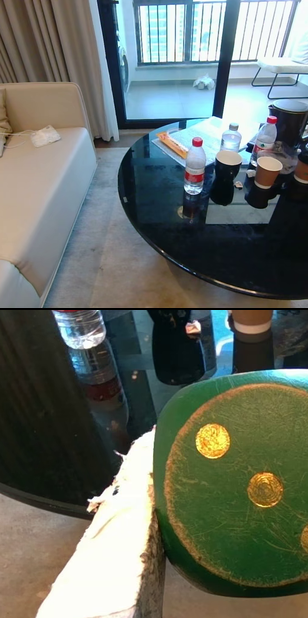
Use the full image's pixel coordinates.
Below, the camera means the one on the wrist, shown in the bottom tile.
Question: how far away is the spot at pixel (98, 448) from the camera in this shot
I need it in inches. Just the number.
Answer: 18.1

Question: I'm wondering how far the spot at pixel (65, 433) is from the spot at pixel (33, 460). I need it in inches. Just the number.
Answer: 2.0

Question: Say which is nearer to the lens: the spot at pixel (36, 337) or the spot at pixel (65, 433).
Answer: spot at pixel (65, 433)

Question: Work out how far the spot at pixel (171, 330) is from the camera's viewpoint. I need it in inches. Just the number.
Answer: 24.6

Question: Which lies at a shorter distance from the camera: the spot at pixel (33, 460) or the spot at pixel (172, 366)?
Answer: spot at pixel (33, 460)

Question: How far from the camera would you say the spot at pixel (26, 481) is? I need it in inches. Just the number.
Answer: 17.2

Question: Between the spot at pixel (98, 448) and the spot at pixel (171, 330), what's the distance? I need it in inches. Just the number.
Answer: 10.7

Question: In three-dimensional space, how far apart are the spot at pixel (172, 366) and the spot at pixel (26, 481)? I need it in inches. Just the number.
Answer: 10.1

